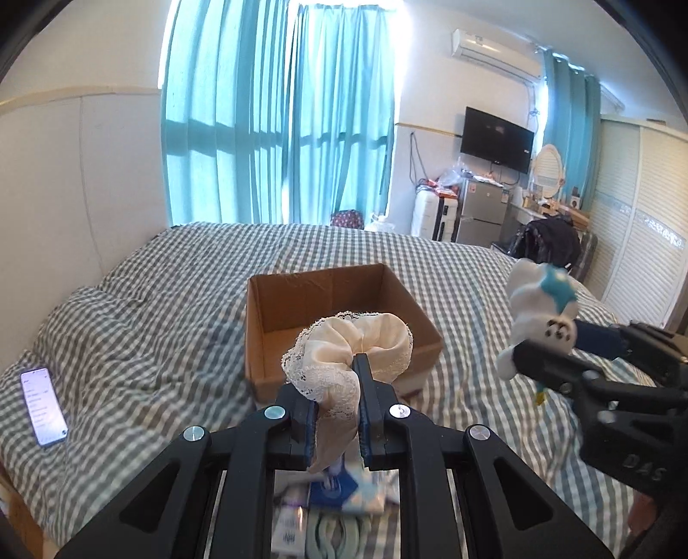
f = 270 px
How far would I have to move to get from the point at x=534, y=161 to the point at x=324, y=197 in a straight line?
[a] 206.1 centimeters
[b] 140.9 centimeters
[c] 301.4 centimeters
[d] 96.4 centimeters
a

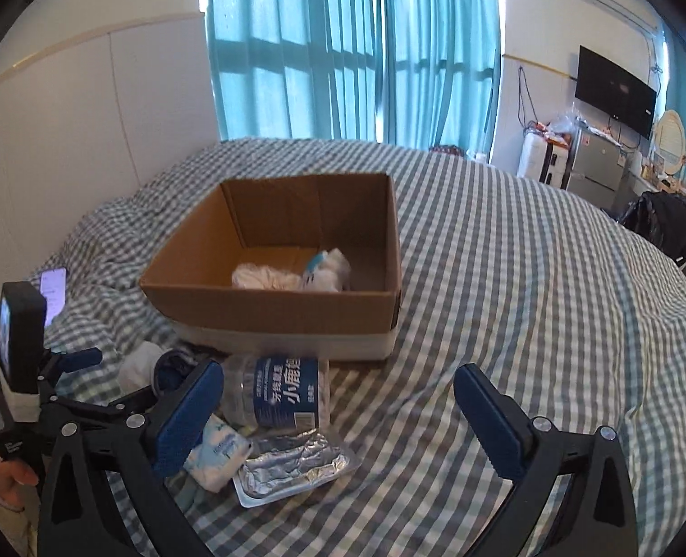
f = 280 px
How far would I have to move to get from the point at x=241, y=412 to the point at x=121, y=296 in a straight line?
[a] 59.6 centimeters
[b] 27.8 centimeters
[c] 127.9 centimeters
b

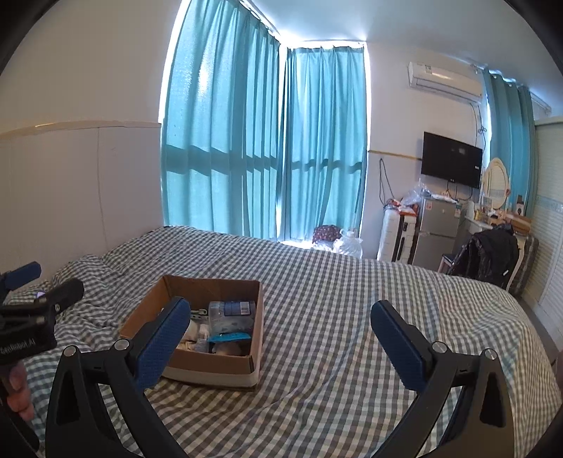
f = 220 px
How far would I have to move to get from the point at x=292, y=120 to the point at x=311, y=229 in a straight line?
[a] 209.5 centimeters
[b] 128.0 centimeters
b

